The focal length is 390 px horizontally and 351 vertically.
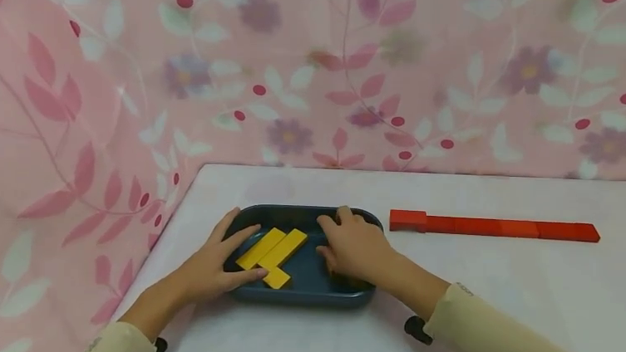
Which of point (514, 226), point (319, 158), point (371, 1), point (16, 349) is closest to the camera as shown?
point (16, 349)

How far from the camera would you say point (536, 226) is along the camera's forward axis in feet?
2.090

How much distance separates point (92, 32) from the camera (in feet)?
1.674

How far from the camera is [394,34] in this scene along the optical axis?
56.3 cm

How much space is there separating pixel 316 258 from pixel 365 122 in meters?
0.276

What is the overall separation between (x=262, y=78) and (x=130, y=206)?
1.015ft

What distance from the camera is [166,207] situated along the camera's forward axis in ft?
2.273

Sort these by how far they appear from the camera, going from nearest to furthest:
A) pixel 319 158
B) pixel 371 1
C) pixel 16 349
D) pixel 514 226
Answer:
pixel 16 349 → pixel 371 1 → pixel 514 226 → pixel 319 158

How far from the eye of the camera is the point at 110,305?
0.591 metres

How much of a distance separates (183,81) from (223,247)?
0.329 m

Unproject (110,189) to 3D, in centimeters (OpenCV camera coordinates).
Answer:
(-25.3, 1.8, 49.9)

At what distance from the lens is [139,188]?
0.575 meters

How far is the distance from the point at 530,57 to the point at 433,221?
1.071 feet

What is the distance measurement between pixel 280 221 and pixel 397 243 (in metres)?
0.198

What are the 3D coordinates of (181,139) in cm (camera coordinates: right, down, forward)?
(-24.9, -7.9, 74.4)

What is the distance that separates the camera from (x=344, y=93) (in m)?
0.656

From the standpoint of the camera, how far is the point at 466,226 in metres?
0.643

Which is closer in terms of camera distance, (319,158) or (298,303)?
(298,303)

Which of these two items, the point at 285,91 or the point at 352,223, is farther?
the point at 285,91

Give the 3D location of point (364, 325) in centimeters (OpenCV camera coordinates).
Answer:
(7.1, 22.3, 55.5)

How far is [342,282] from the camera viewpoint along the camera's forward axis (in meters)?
0.581

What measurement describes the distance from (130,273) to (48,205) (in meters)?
0.267

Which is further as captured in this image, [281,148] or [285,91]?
[281,148]
